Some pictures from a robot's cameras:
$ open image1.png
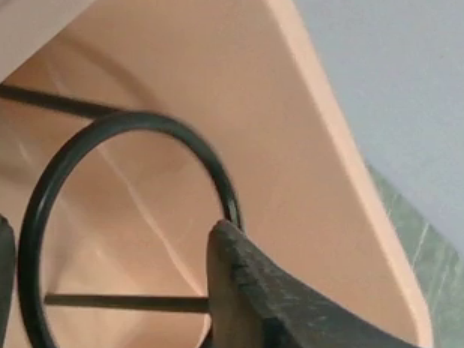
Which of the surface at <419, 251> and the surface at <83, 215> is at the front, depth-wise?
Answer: surface at <83, 215>
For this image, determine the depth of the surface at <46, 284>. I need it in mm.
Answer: 294
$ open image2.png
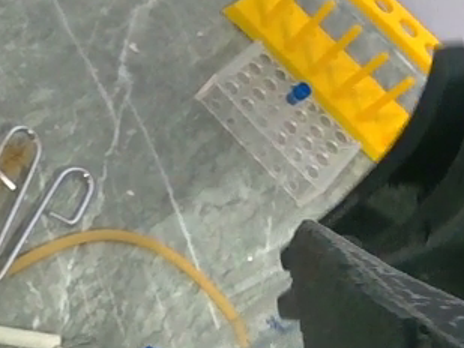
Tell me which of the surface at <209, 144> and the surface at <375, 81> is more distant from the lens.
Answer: surface at <375, 81>
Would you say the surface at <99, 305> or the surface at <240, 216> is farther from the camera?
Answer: surface at <240, 216>
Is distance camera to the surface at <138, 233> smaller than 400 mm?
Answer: no
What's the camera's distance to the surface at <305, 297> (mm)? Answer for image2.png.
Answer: 142
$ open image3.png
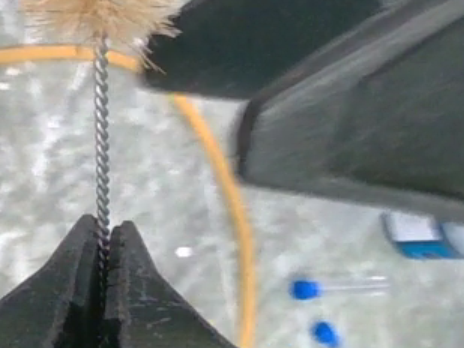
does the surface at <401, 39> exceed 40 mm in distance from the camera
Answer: yes
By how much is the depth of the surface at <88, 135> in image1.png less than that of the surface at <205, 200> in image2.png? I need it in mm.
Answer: 356
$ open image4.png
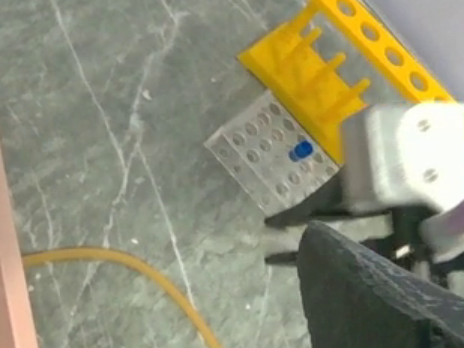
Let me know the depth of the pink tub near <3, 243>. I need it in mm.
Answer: 316
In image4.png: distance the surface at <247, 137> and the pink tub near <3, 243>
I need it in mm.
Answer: 295
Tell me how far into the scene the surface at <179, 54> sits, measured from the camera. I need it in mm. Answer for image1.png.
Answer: 213
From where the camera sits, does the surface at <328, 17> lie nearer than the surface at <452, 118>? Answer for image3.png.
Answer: no
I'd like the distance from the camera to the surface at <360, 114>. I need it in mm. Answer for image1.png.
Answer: 488
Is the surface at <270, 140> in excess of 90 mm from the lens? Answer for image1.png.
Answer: yes
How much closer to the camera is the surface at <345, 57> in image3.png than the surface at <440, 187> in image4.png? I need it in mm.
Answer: 175
